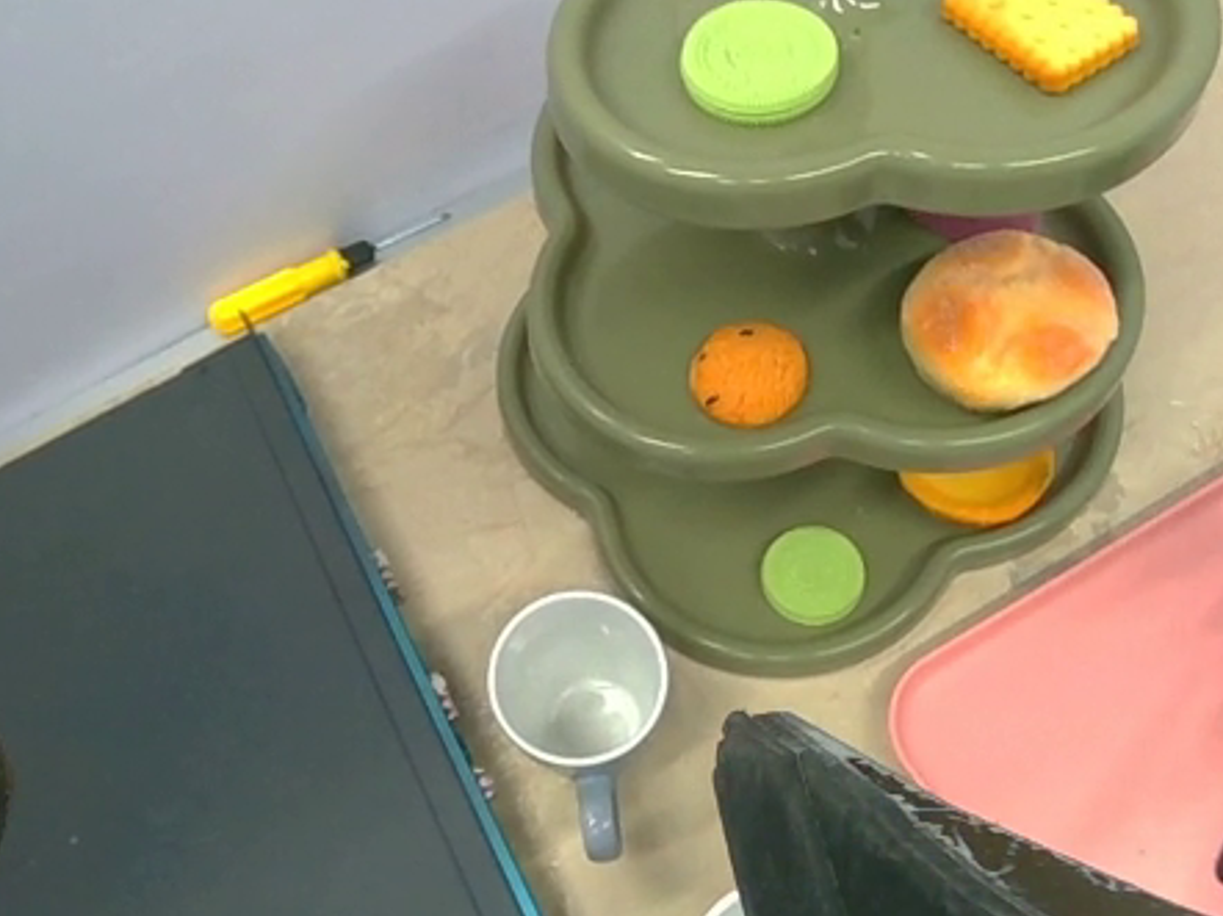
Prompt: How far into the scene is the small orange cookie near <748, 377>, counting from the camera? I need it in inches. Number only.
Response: 16.7

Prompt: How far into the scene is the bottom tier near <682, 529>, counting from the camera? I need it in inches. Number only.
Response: 21.8

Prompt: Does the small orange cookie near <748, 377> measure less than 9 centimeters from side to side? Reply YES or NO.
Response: YES

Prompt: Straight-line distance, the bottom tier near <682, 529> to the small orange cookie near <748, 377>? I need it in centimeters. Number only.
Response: 14.0

